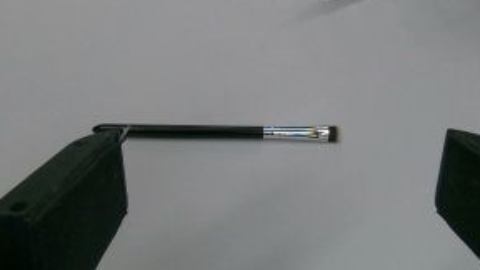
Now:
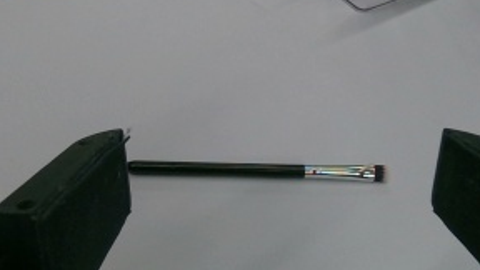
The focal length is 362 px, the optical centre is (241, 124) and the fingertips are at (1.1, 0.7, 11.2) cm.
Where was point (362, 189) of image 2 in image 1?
[318, 148]
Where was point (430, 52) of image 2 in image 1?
[387, 33]
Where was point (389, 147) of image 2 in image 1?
[343, 113]
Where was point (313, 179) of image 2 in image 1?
[271, 139]
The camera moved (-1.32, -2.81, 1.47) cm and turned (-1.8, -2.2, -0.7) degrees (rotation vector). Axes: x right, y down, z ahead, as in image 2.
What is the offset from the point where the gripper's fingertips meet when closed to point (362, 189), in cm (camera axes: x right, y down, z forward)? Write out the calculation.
Same point in image 1: (318, 148)
Lens distortion: small
With the camera's turn undone = (318, 148) rotated by (1.8, 2.2, 0.7) degrees = (332, 138)
Shift in y = 138 − 189 = -51 px
Pixels from centre = 138 − 124 = 14 px
Depth = (focal length × move down − pixels from centre × move ahead) / shift = (362 × (-2.81) − 14 × 1.47) / (-51) = (-1017.22 − 20.58) / (-51) = -1037.8 / (-51) = 20.3 cm
Right of the camera = (x − centre x) × depth / focal length = (362 − 241) × 20.3 / 362 = 6.8 cm
Down from the camera = (y − centre y) × depth / focal length = (189 − 124) × 20.3 / 362 = 3.6 cm
Offset = (right, down, depth) − fingertips = (6.8, 3.6, 20.3) − (1.1, 0.7, 11.2) = (5.7, 2.9, 9.1) cm
Between the fingers? no
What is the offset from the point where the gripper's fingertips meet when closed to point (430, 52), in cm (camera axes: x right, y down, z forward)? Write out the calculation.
Same point in image 1: (387, 33)
Lens distortion: small
With the camera's turn undone = (387, 33) rotated by (1.8, 2.2, 0.7) degrees = (406, 21)
Shift in y = 21 − 52 = -31 px
Pixels from centre = 21 − 124 = -103 px
Depth = (focal length × move down − pixels from centre × move ahead) / shift = (362 × (-2.81) − (-103) × 1.47) / (-31) = (-1017.22 − (-151.41)) / (-31) = -865.81 / (-31) = 27.9 cm
Right of the camera = (x − centre x) × depth / focal length = (430 − 241) × 27.9 / 362 = 14.6 cm
Down from the camera = (y − centre y) × depth / focal length = (52 − 124) × 27.9 / 362 = -5.5 cm
Offset = (right, down, depth) − fingertips = (14.6, -5.5, 27.9) − (1.1, 0.7, 11.2) = (13.5, -6.2, 16.7) cm
Between the fingers? no
